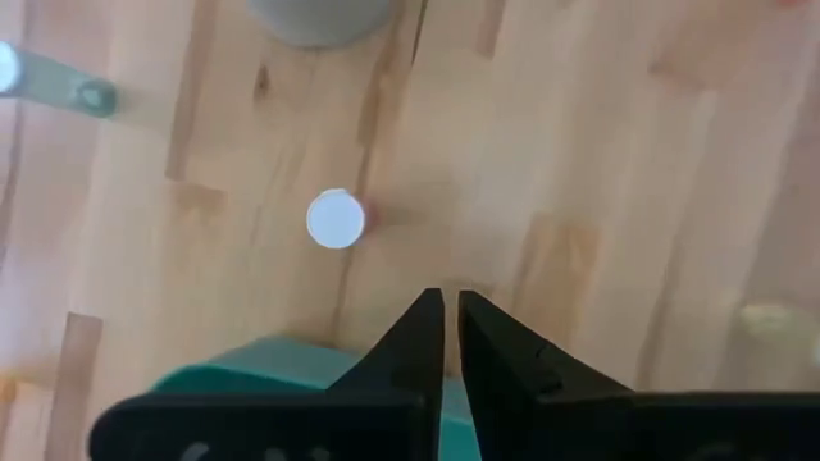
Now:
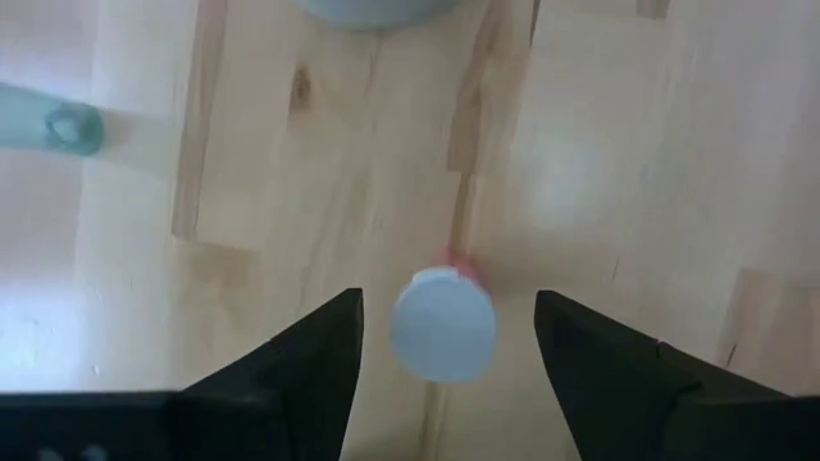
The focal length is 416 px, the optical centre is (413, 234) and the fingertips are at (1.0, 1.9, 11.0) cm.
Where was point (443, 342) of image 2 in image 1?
[335, 227]
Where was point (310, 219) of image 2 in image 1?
[264, 172]
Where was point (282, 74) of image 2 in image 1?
[249, 71]
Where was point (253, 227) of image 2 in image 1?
[225, 175]
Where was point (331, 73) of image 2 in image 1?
[283, 74]
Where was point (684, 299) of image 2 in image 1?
[500, 228]
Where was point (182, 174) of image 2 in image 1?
[175, 134]
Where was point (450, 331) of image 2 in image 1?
[339, 221]
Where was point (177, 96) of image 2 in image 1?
[173, 80]
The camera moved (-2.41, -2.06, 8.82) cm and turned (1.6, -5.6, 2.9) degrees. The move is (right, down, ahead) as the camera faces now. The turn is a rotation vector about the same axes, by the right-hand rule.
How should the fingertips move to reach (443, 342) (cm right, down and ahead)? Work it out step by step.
In image 1: (335, 227)
Lens distortion: small
With the camera's turn undone = (335, 227) rotated by (-1.6, 5.6, -2.9) degrees = (376, 242)
Shift in y = 242 − 342 = -100 px
Pixels from centre = 242 − 234 = 8 px
Depth = (focal length × move down − pixels from centre × move ahead) / shift = (416 × (-2.06) − 8 × 8.82) / (-100) = (-856.96 − 70.56) / (-100) = -927.52 / (-100) = 9.3 cm
Right of the camera = (x − centre x) × depth / focal length = (443 − 413) × 9.3 / 416 = 0.7 cm
Down from the camera = (y − centre y) × depth / focal length = (342 − 234) × 9.3 / 416 = 2.4 cm
From the fingertips = (right, down, depth) − fingertips = (0.7, 2.4, 9.3) − (1.0, 1.9, 11.0) = (-0.3, 0.5, -1.7) cm
Would the fingertips close on that exact spot? yes
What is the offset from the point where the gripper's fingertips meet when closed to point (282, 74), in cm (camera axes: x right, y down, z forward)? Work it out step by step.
In image 1: (249, 71)
Lens distortion: small
With the camera's turn undone = (249, 71) rotated by (-1.6, 5.6, -2.9) degrees = (288, 97)
Shift in y = 97 − 74 = 23 px
Pixels from centre = 97 − 234 = -137 px
Depth = (focal length × move down − pixels from centre × move ahead) / shift = (416 × (-2.06) − (-137) × 8.82) / 23 = (-856.96 − (-1208.34)) / 23 = 351.38 / 23 = 15.3 cm
Right of the camera = (x − centre x) × depth / focal length = (282 − 413) × 15.3 / 416 = -4.8 cm
Down from the camera = (y − centre y) × depth / focal length = (74 − 234) × 15.3 / 416 = -5.9 cm
From the fingertips = (right, down, depth) − fingertips = (-4.8, -5.9, 15.3) − (1.0, 1.9, 11.0) = (-5.8, -7.8, 4.3) cm
Would the fingertips close on that exact spot? no
